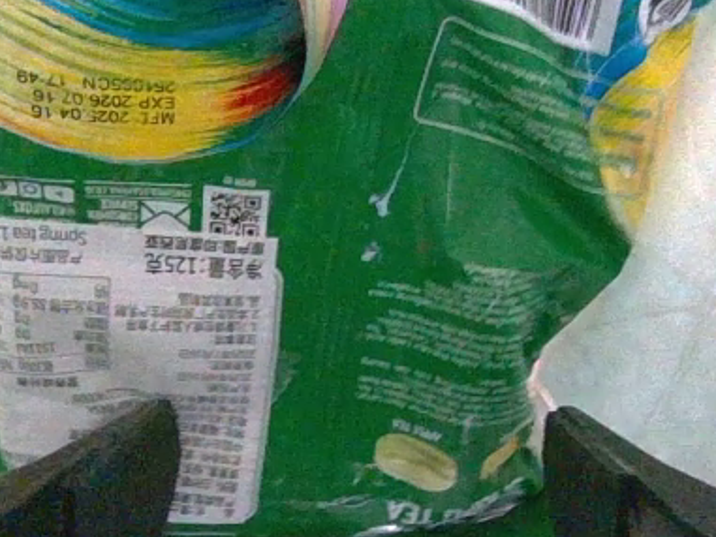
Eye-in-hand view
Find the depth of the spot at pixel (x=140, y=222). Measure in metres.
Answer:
0.130 metres
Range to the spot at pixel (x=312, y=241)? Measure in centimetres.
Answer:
13.8 centimetres
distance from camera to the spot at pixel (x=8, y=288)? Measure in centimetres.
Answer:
13.0 centimetres
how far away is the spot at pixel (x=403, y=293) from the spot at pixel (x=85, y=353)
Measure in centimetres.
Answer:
6.0 centimetres
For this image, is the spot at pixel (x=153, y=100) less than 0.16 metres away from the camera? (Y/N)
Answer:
Y
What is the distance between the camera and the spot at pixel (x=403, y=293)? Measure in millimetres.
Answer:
145 millimetres
